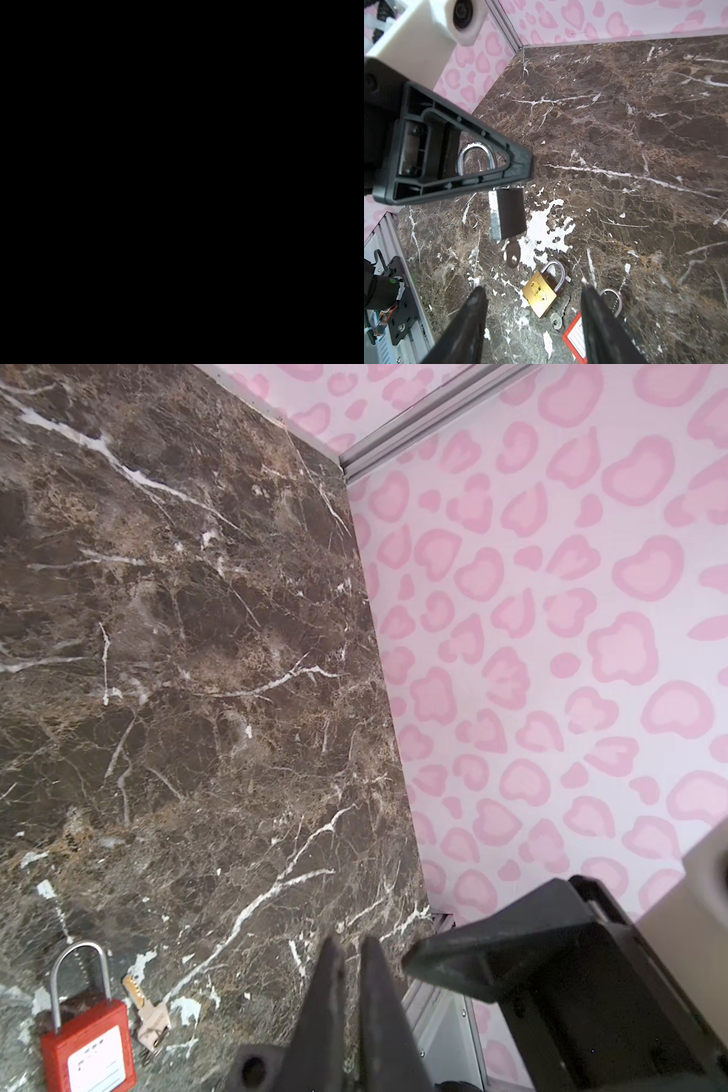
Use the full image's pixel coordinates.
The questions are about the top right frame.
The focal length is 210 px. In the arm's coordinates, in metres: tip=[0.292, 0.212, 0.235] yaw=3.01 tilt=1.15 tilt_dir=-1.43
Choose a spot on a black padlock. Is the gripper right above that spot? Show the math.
Black padlock: at (509, 213)
Spot straight below the gripper: (625, 317)
Offset right in the image ≈ -0.018 m
Offset up in the image ≈ 0.045 m
Image right, in the arm's axes = (cos(yaw), sin(yaw)) = (cos(3.01), sin(3.01)) = (-0.991, 0.131)
Image up, in the arm's axes = (-sin(yaw), cos(yaw)) = (-0.131, -0.991)
Move = offset right × image right + offset up × image up = -0.018 × (-0.991, 0.131) + 0.045 × (-0.131, -0.991) = (0.012, -0.047) m
Target = tip + move = (0.292, 0.212) + (0.012, -0.047) = (0.304, 0.165) m
Distance to move = √(0.012² + (-0.047)²) = 0.049 m
Lined up (within 0.02 m)? 0.049 ≥ 0.02, so no
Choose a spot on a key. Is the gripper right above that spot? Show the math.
Key: at (511, 257)
Spot straight below the gripper: (625, 317)
Offset right in the image ≈ -0.169 m
Offset up in the image ≈ 0.091 m
Image right, in the arm's axes = (cos(yaw), sin(yaw)) = (cos(3.01), sin(3.01)) = (-0.991, 0.131)
Image up, in the arm's axes = (-sin(yaw), cos(yaw)) = (-0.131, -0.991)
Move = offset right × image right + offset up × image up = -0.169 × (-0.991, 0.131) + 0.091 × (-0.131, -0.991) = (0.156, -0.112) m
Target = tip + move = (0.292, 0.212) + (0.156, -0.112) = (0.448, 0.100) m
Distance to move = √(0.156² + (-0.112)²) = 0.192 m
Lined up (within 0.02 m)? 0.192 ≥ 0.02, so no
